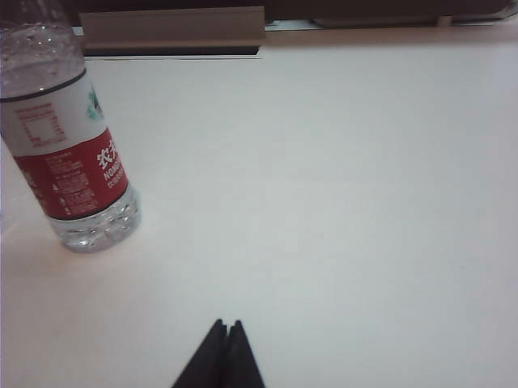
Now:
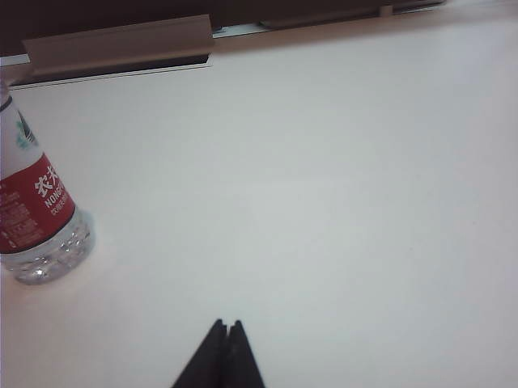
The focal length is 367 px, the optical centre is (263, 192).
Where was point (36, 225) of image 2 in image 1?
[92, 195]
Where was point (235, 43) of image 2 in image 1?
[286, 38]
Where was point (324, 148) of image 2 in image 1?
[373, 154]
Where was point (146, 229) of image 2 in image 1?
[189, 213]
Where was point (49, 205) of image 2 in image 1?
[107, 178]
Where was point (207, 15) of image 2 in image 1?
[262, 7]
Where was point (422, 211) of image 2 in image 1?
[475, 232]
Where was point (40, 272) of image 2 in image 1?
[86, 242]
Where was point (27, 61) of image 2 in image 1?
[81, 33]
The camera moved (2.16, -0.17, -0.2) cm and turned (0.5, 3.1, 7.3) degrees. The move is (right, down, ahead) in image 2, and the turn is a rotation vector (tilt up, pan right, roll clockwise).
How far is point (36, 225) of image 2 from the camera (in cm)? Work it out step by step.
Same point in image 1: (92, 195)
Lens distortion: small
Corrected for the turn = (92, 195) rotated by (-0.5, -3.1, -7.3) degrees = (69, 222)
Parallax in x = 69 − 36 = 33 px
Pixels from centre = 69 − 263 = -194 px
Depth = (focal length × move right − pixels from centre × move ahead) ÷ parallax = (367 × 2.16 − (-194) × (-0.2)) ÷ 33 = (792.72 − 38.8) ÷ 33 = 753.92 ÷ 33 = 22.8 cm
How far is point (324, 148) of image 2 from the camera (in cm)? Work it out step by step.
Same point in image 1: (373, 154)
Lens distortion: small
Corrected for the turn = (373, 154) rotated by (-0.5, -3.1, -7.3) degrees = (346, 146)
Parallax in x = 346 − 324 = 22 px
Pixels from centre = 346 − 263 = 83 px
Depth = (focal length × move right − pixels from centre × move ahead) ÷ parallax = (367 × 2.16 − 83 × (-0.2)) ÷ 22 = (792.72 − (-16.6)) ÷ 22 = 809.32 ÷ 22 = 36.8 cm
